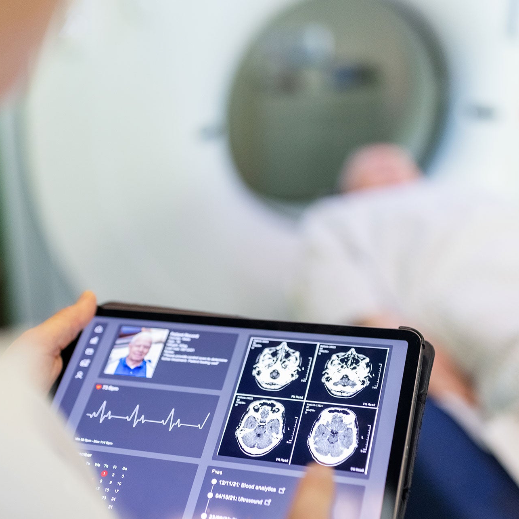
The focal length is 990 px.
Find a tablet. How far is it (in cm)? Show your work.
Location: (242, 426)
Opposite edges: (56, 409), (416, 435)
Size in the image = √((416 − 56)² + (435 − 409)²) = 361 px
Actual size ≈ 23.5 cm
Distance from the camera = focal length × actual size / size in the image = 990 × 23.5 / 361 = 64.4 cm
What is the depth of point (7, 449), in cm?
35.7
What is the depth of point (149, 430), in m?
0.66
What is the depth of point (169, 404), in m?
0.67
